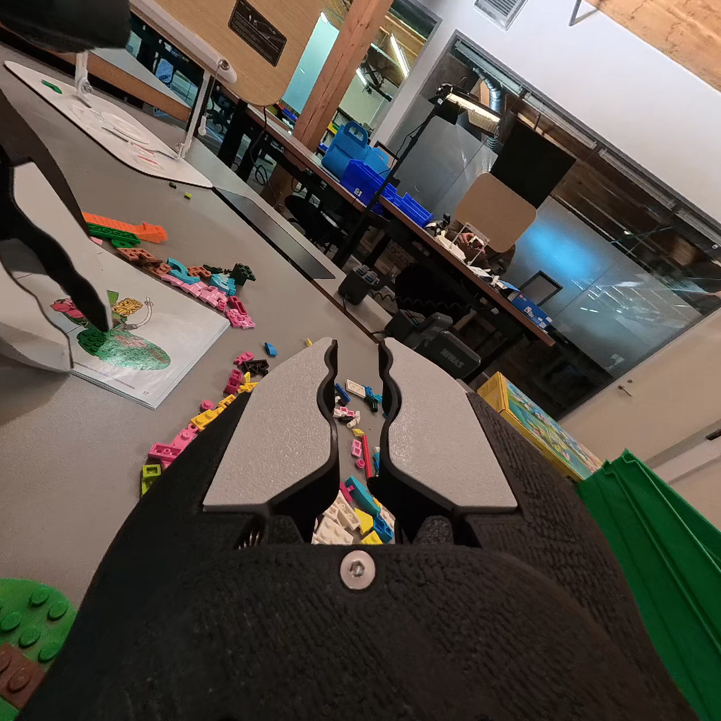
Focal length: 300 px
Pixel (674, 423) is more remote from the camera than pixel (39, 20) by 314.4 cm.
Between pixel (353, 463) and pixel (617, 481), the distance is 33.7 cm.
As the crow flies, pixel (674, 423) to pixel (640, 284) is 154.1 cm.
